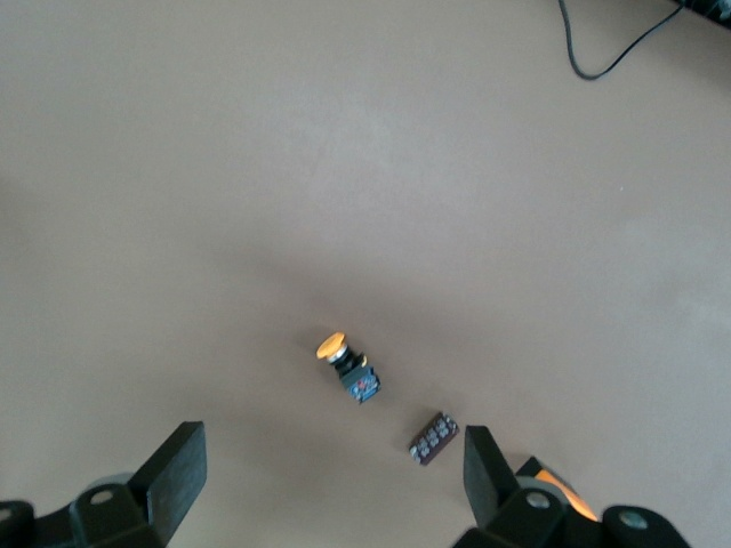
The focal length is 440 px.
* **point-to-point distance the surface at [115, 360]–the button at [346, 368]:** 28.3 centimeters.
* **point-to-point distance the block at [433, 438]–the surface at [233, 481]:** 26.0 centimeters.
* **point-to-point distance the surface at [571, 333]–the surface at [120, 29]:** 61.6 centimeters.
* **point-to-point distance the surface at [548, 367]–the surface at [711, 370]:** 20.1 centimeters.
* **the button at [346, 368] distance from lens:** 50.6 centimeters.
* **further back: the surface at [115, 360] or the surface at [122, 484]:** The surface at [115, 360].
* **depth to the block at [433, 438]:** 52.3 centimeters.
